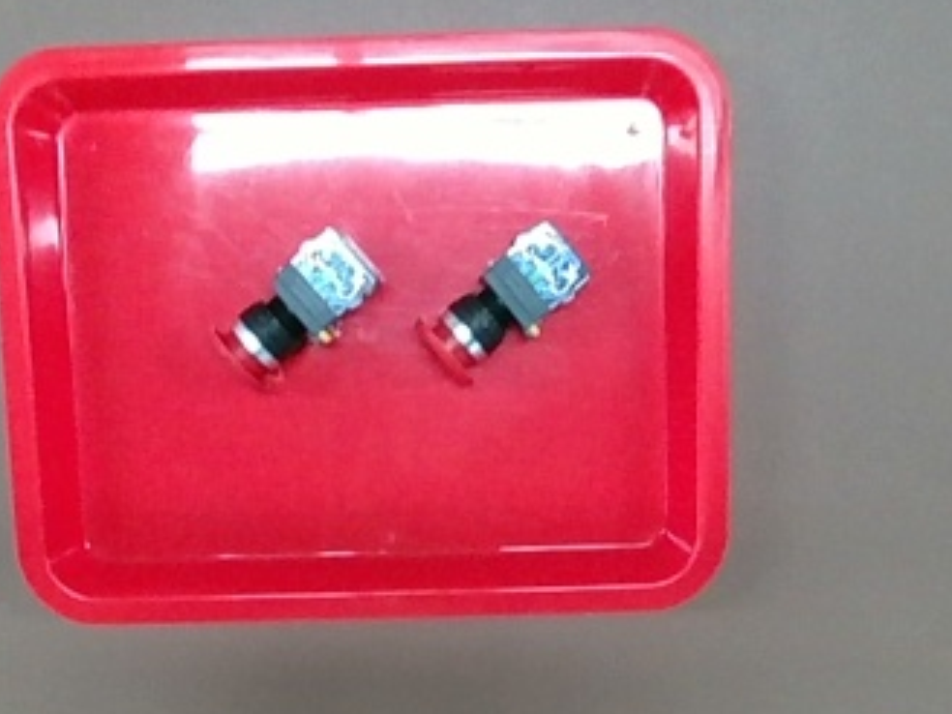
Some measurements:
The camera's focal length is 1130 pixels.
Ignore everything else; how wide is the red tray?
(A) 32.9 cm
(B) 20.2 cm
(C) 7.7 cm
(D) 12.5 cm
(A) 32.9 cm
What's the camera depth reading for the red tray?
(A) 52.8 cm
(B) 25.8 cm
(A) 52.8 cm
